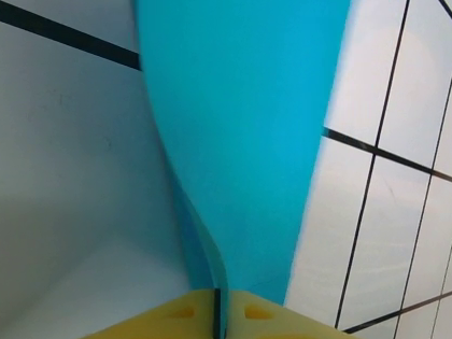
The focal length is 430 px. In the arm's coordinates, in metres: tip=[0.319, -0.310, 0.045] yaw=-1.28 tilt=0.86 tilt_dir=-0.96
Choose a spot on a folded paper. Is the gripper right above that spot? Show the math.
Folded paper: pixel (238, 88)
Spot straight below the gripper: (126, 261)
Gap right in the picture ≈ 0.046 m
Gap up in the picture ≈ 0.045 m
Picture right, in the arm's axes = (cos(yaw), sin(yaw)) = (cos(-1.28), sin(-1.28)) = (0.287, -0.958)
Picture up, in the arm's axes = (-sin(yaw), cos(yaw)) = (0.958, 0.287)
Move = gap right * picture right + gap up * picture up = 0.046 * (0.287, -0.958) + 0.045 * (0.958, 0.287) = (0.056, -0.031) m
New position = tip + move = (0.319, -0.310) + (0.056, -0.031) = (0.375, -0.341) m
Distance to move = sqrt(0.056^2 + (-0.031)^2) = 0.064 m
Lined up (within 0.02 m)? 0.064 >= 0.02, so no
